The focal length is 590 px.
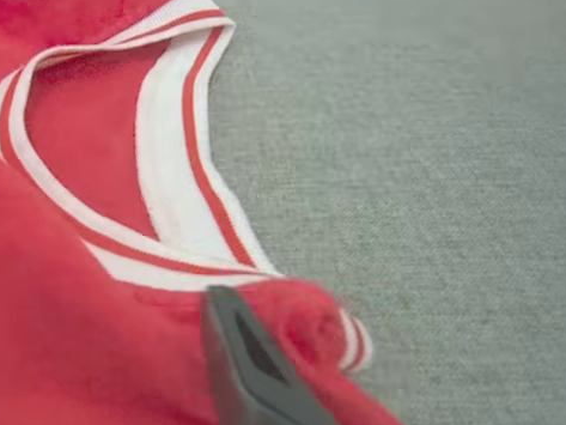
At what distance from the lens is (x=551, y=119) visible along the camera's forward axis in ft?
0.667

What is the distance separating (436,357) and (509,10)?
7.52 inches

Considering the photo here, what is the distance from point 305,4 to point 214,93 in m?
0.089

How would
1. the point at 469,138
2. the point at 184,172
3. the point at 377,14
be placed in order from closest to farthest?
1. the point at 184,172
2. the point at 469,138
3. the point at 377,14

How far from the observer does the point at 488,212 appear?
0.164 meters

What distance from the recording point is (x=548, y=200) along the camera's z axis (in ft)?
0.562

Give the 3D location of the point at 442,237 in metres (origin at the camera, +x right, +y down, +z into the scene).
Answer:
(0.036, 0.007, 0.155)

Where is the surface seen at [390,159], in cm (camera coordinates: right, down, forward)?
(2.8, -1.4, 17.7)

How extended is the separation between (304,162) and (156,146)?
0.134 ft

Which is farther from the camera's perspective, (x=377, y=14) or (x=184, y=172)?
(x=377, y=14)

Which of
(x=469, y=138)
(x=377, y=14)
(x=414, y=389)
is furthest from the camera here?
(x=377, y=14)

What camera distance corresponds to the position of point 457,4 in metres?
0.277

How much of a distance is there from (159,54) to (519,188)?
0.118 m

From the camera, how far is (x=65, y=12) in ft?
0.713

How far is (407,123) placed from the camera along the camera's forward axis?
19.3 centimetres

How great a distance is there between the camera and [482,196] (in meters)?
0.169

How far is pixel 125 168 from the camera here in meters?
0.159

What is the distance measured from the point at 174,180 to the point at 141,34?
7.9 cm

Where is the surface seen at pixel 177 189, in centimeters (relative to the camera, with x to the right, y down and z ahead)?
(-2.7, -0.6, 15.4)

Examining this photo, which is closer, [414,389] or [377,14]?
[414,389]

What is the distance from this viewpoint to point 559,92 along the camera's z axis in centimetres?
21.8

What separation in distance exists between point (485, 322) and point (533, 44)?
14.4 centimetres
